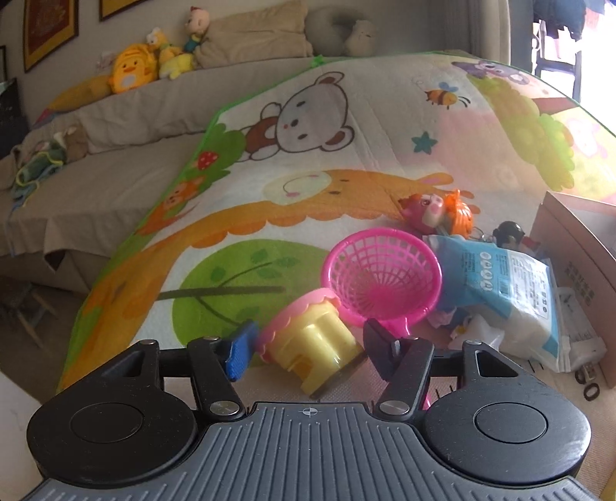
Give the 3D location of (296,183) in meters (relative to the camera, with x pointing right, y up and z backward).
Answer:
(-0.019, 0.102, -0.404)

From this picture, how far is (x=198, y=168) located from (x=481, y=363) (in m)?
0.65

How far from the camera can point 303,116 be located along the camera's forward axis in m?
0.56

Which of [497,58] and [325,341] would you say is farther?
[497,58]

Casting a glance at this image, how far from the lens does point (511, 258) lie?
0.17 m

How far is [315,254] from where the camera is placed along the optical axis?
257 mm

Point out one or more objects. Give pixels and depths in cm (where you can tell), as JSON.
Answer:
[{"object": "pink pig toy", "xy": [424, 208], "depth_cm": 25.8}, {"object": "pink toy net", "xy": [381, 278]}]

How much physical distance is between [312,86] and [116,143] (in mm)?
1075

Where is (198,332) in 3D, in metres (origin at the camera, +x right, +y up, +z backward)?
(-0.079, -0.055, -0.190)

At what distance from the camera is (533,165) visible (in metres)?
0.35

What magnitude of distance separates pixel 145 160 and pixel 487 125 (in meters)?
0.95

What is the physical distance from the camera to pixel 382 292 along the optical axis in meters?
0.20

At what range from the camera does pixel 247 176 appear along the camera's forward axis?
47.6 centimetres

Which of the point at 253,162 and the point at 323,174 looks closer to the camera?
the point at 323,174

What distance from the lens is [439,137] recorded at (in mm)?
427

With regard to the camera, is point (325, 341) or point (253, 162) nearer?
point (325, 341)

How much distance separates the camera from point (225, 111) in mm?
648

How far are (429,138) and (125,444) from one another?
522 mm
